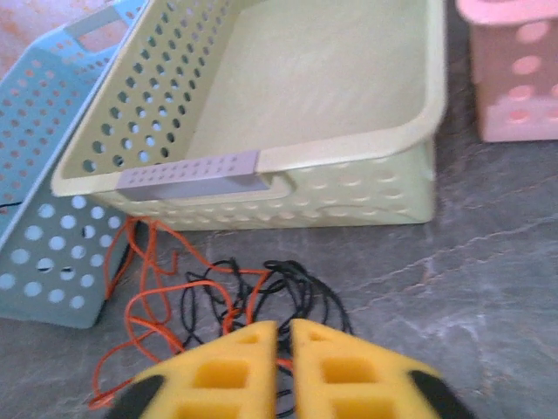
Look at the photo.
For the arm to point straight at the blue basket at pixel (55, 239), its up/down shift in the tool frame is 38 mm down.
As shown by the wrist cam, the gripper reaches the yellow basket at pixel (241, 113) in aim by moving up.
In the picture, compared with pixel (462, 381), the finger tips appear higher.
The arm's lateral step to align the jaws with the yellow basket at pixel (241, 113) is 35 mm to the left.
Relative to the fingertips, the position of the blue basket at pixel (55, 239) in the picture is higher.
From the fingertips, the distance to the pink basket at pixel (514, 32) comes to 127 mm.
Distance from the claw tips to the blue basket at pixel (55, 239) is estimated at 185 mm.
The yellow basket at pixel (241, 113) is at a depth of 281 mm.
